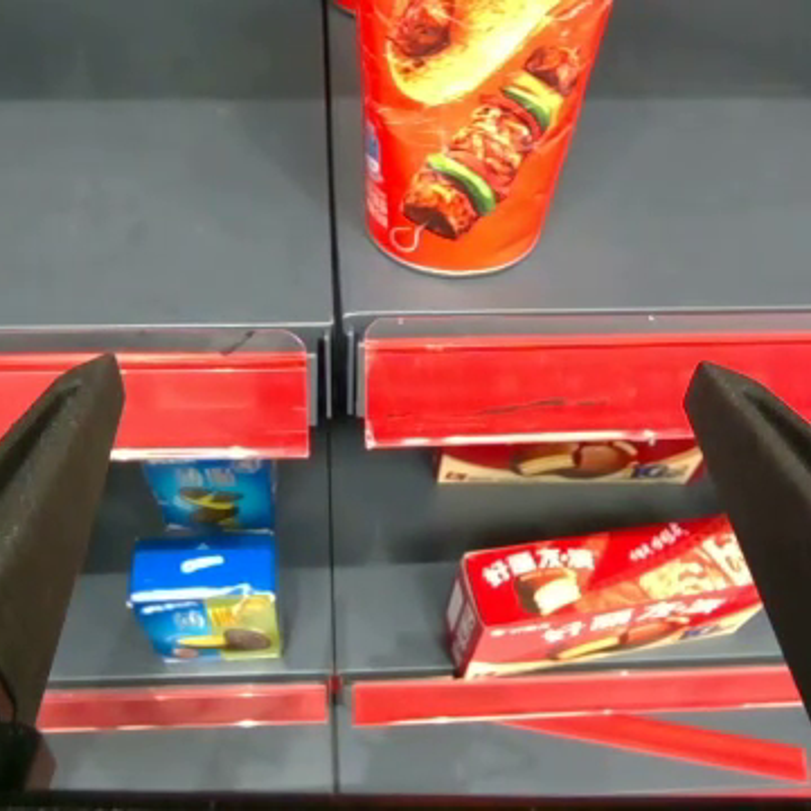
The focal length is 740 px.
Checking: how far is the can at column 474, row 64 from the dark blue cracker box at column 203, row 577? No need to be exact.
379 mm
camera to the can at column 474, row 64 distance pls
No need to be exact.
210 mm
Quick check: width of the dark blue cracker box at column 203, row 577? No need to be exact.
97 mm
